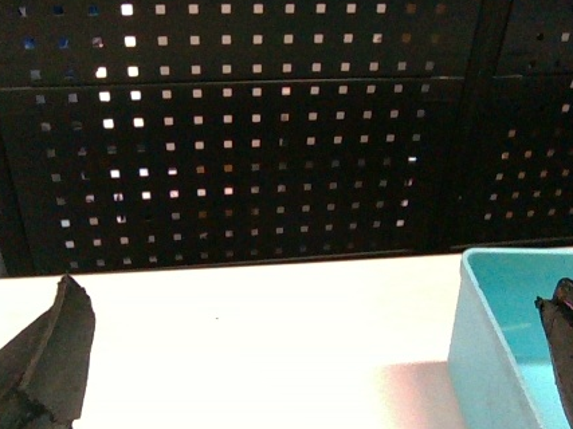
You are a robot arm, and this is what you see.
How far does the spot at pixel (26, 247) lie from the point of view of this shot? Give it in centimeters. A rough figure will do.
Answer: Its depth is about 75 centimeters.
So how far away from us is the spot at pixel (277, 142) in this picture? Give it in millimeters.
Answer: About 727 millimeters from the camera.
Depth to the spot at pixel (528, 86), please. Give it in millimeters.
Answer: Somewhere near 752 millimeters.
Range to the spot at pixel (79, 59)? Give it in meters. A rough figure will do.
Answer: I'd estimate 0.62 meters.
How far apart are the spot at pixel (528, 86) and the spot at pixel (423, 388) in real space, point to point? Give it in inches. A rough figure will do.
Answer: 20 inches
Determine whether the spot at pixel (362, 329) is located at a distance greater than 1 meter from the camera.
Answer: No
